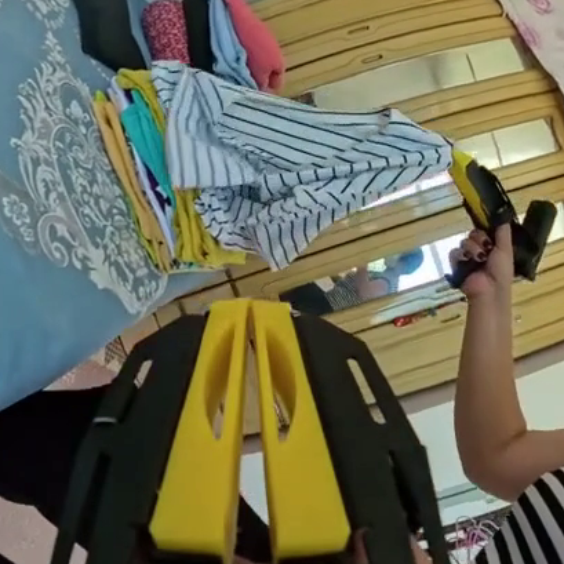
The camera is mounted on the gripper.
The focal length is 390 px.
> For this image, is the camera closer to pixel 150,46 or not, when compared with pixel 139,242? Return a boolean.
False
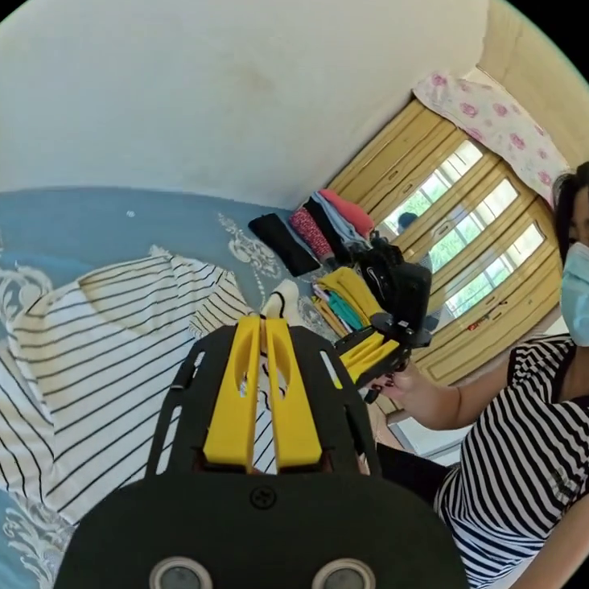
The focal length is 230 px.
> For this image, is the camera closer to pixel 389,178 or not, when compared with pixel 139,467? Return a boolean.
False
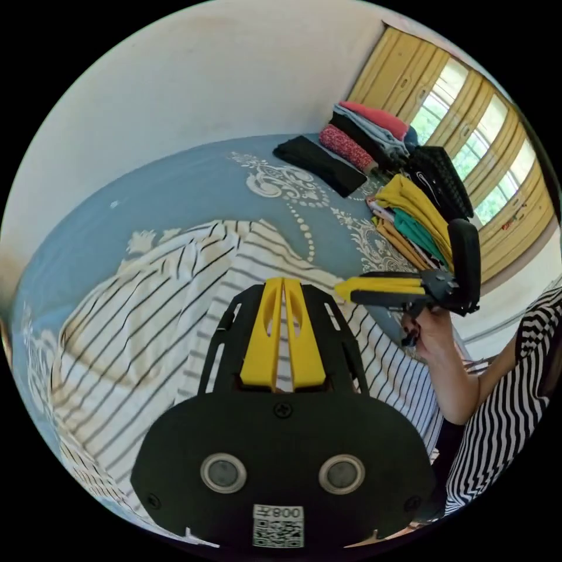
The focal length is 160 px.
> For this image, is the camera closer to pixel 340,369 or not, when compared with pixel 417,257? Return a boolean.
True
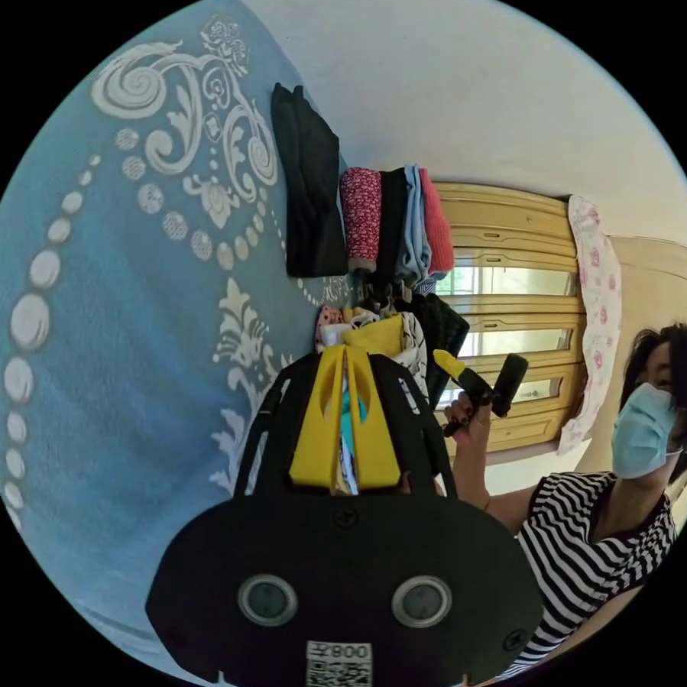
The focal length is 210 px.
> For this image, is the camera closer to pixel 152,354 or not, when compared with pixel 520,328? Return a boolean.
True
